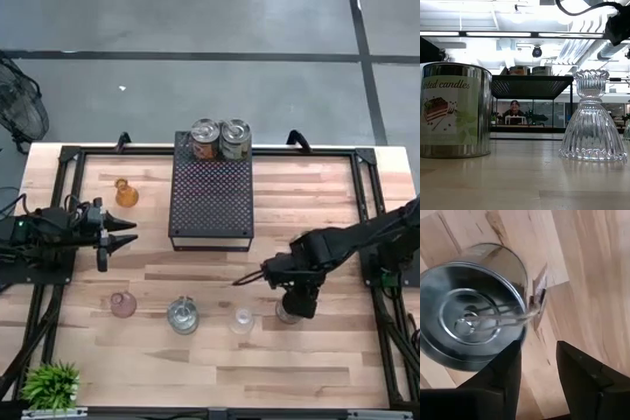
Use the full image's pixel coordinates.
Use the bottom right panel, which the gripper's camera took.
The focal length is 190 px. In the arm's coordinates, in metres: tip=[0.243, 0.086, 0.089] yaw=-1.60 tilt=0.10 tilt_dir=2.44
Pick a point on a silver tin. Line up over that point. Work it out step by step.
Silver tin: at (465, 324)
Where the gripper would land: (540, 293)
Gap right in the image ≈ -0.048 m
Gap up in the image ≈ 0.007 m (as if seen from straight overhead; perspective puts the point's pixel below the landing spot)
Image right, in the arm's axes = (cos(yaw), sin(yaw)) = (cos(-1.60), sin(-1.60)) = (-0.029, -1.000)
Image up, in the arm's axes = (-sin(yaw), cos(yaw)) = (1.000, -0.029)
Move = gap right × image right + gap up × image up = -0.048 × (-0.029, -1.000) + 0.007 × (1.000, -0.029) = (0.008, 0.048) m
Goal = tip + move = (0.243, 0.086) + (0.008, 0.048) = (0.251, 0.134) m
Distance to move = √(0.008² + 0.048²) = 0.049 m
Lined up to begin with (within 0.02 m)? 0.049 ≥ 0.02, so no
